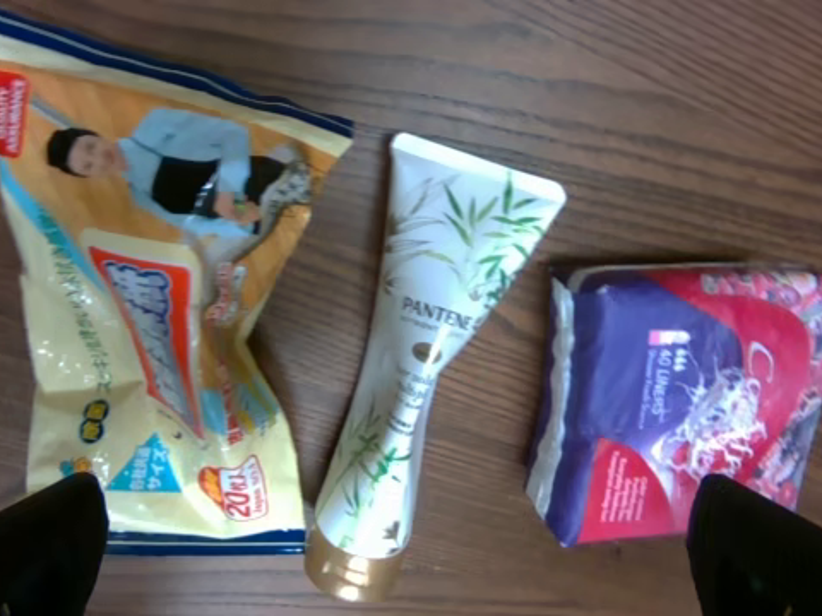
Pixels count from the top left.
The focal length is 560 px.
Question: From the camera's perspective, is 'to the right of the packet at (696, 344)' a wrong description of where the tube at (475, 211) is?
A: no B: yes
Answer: B

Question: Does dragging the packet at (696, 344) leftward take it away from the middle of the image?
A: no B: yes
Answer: A

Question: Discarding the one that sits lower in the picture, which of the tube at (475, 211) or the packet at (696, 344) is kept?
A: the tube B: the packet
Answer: A

